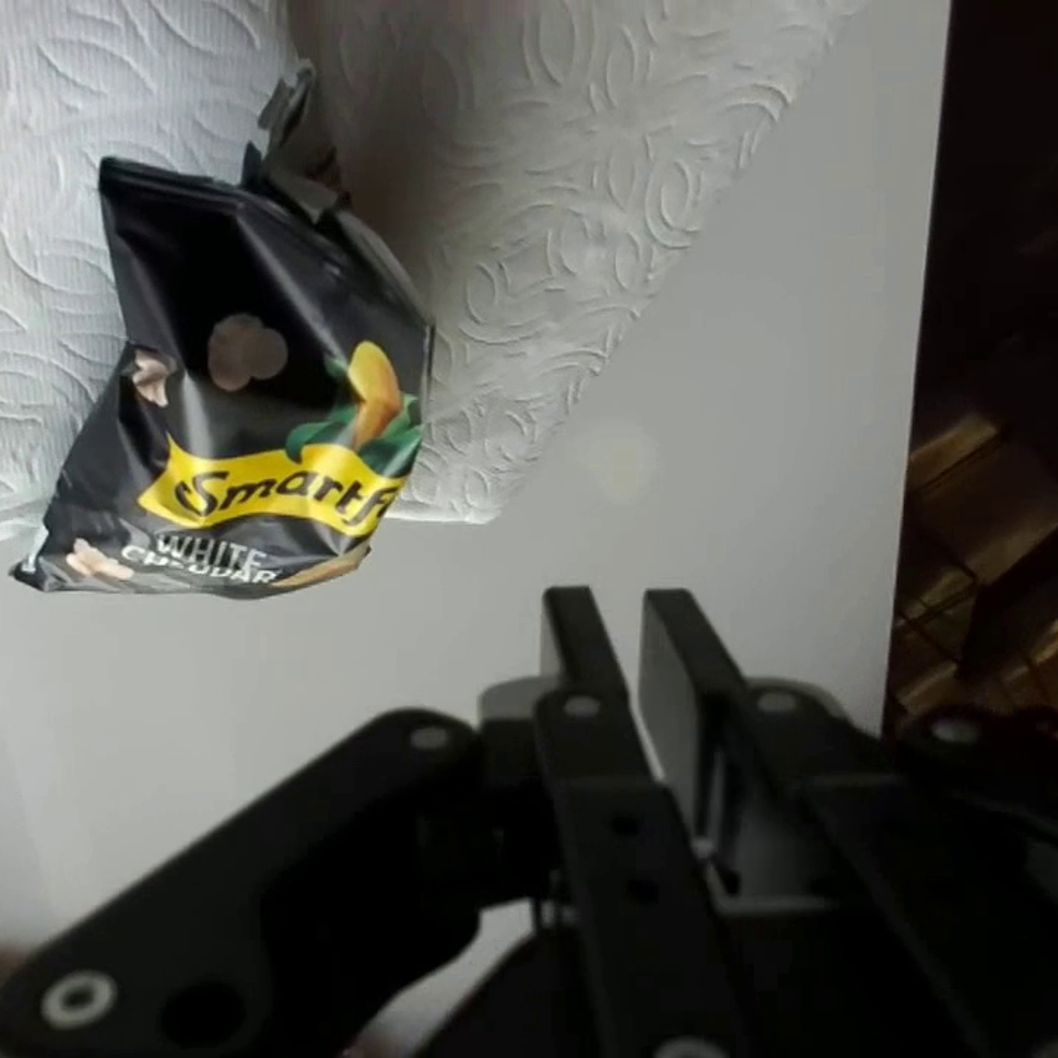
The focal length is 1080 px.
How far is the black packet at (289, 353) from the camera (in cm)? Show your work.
Actual span ≈ 6.5 cm
Opposite edges: (124, 318), (426, 383)
Span in pixels = √((426 − 124)² + (383 − 318)²) = 309 px
Distance from the camera = focal length × actual span ÷ span in pixels = 1080 × 6.5 ÷ 309 = 22.7 cm
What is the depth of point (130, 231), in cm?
20.8
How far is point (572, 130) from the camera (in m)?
0.320
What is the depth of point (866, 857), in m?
0.093
